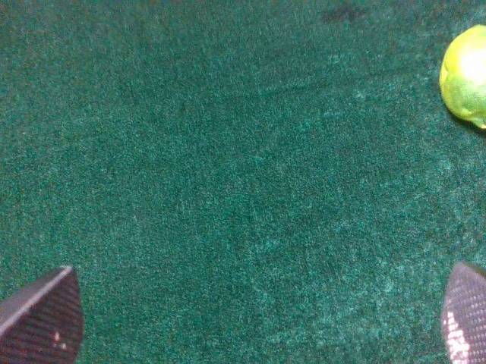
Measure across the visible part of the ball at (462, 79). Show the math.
True size ~ 7.2 cm
Endpoints: (462, 33), (462, 118)
Apparent size = 118 - 33 = 85 px
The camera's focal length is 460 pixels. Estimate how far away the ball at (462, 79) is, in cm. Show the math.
Distance = focal length * true size / apparent size = 460 * 7.2 / 85 = 39.0 cm
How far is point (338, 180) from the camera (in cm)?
40.8
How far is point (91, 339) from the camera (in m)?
0.368
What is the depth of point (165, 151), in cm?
41.6
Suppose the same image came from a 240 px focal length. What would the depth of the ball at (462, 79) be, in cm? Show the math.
Distance = focal length * true size / apparent size = 240 * 7.2 / 85 = 20.3 cm
